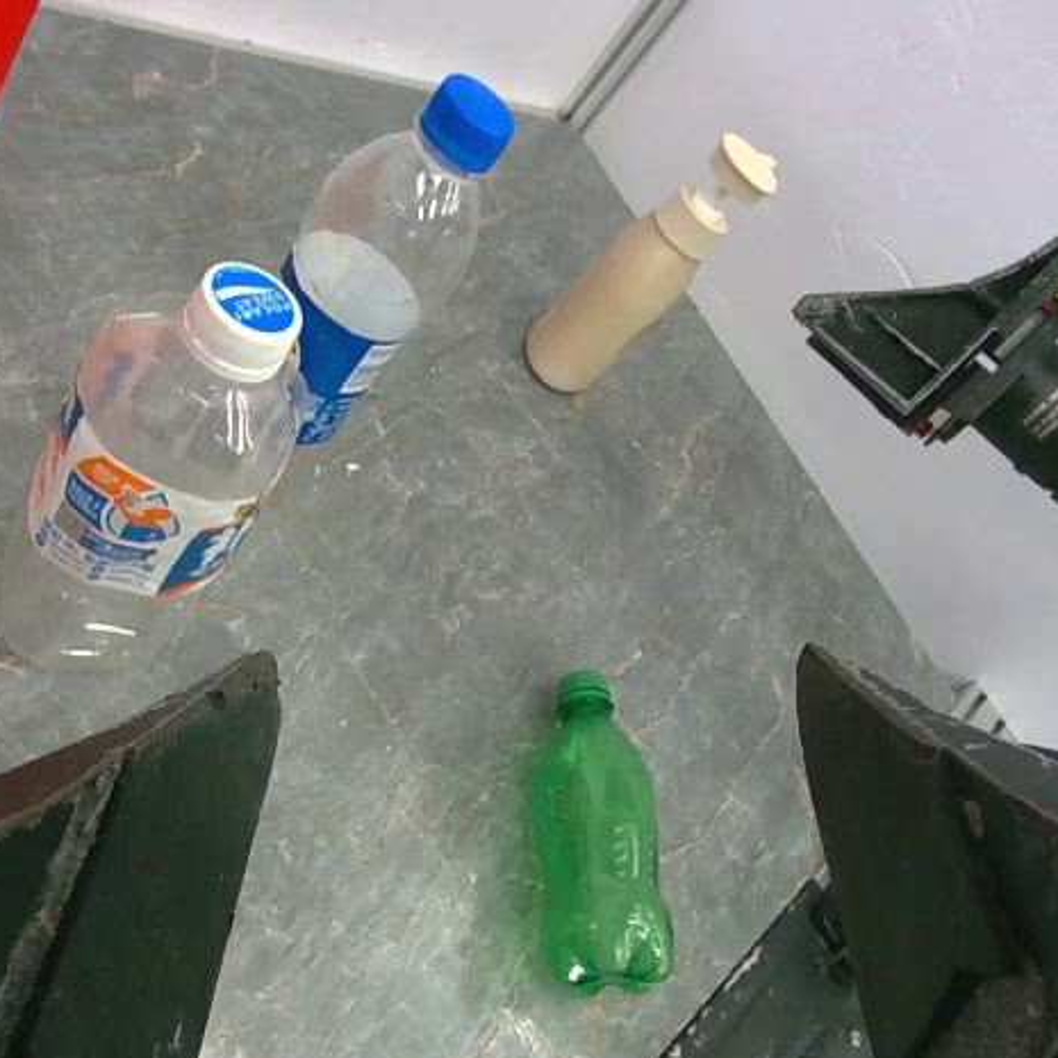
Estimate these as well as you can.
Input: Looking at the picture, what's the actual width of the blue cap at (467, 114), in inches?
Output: 1.2 in
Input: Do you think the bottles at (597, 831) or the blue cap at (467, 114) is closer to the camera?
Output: The closer one is the blue cap.
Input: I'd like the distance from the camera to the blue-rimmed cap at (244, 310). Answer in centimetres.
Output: 24.7 cm from the camera.
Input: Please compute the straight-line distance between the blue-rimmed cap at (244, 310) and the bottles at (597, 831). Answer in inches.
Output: approx 11.4 in
